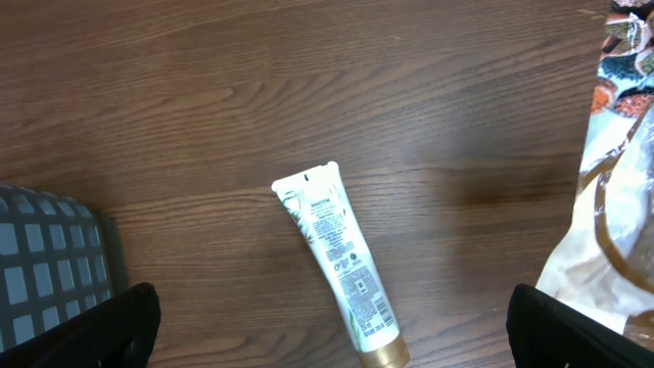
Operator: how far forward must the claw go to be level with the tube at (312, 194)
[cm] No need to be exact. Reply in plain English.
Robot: The forward offset of the tube at (312, 194) from the gripper's fingertips along the gripper's axis is 23 centimeters.
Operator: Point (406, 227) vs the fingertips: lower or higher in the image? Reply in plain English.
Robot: In the image, point (406, 227) appears higher than the fingertips.
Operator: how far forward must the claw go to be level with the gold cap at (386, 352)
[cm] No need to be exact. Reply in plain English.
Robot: The forward offset of the gold cap at (386, 352) from the gripper's fingertips along the gripper's axis is 14 centimeters.
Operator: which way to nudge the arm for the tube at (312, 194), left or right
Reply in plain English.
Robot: Relative to the end effector, the tube at (312, 194) falls on the left.
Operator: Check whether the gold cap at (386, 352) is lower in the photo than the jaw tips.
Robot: Yes.
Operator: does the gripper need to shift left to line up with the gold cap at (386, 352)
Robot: No.
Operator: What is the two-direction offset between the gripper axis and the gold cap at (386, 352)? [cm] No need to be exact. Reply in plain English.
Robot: Aligning the claw with the gold cap at (386, 352) in gripper coordinates takes 5 centimeters right and 20 centimeters down.
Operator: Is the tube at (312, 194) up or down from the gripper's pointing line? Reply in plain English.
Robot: For pointing at the tube at (312, 194), the required vertical shift in the gripper frame is down.
